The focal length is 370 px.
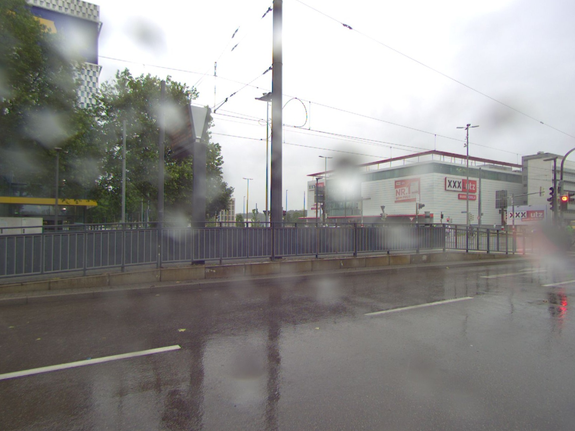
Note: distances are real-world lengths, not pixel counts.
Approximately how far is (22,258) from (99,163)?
94.9 ft

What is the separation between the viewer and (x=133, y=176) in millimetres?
36606

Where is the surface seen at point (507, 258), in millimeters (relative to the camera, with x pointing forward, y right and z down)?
(14582, 8435, 1581)

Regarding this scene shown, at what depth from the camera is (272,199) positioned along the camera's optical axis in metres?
9.72

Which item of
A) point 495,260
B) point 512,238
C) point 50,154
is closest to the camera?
point 495,260

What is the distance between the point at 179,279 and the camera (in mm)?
7619

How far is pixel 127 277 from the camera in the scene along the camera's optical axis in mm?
7191

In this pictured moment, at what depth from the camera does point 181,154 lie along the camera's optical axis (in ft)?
31.1

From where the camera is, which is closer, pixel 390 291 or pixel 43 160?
pixel 390 291

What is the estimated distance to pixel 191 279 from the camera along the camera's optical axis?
7.73 meters

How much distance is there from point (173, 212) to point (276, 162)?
32191 mm

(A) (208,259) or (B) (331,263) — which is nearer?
(A) (208,259)

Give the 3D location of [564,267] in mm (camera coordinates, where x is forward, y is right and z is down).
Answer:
(21700, 15675, 2824)

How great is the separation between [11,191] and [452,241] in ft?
171

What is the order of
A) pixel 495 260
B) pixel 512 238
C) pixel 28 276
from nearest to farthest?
pixel 28 276 → pixel 495 260 → pixel 512 238

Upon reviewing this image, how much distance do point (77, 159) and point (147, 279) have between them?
86.3 feet

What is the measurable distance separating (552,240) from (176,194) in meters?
28.9

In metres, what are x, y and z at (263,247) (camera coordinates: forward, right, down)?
(9.14, -0.62, 0.78)

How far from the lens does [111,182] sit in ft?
110

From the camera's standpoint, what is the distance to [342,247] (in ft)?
34.8

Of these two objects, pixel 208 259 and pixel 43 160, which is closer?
pixel 208 259

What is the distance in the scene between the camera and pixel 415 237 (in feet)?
41.0

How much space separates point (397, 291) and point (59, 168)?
29307 mm
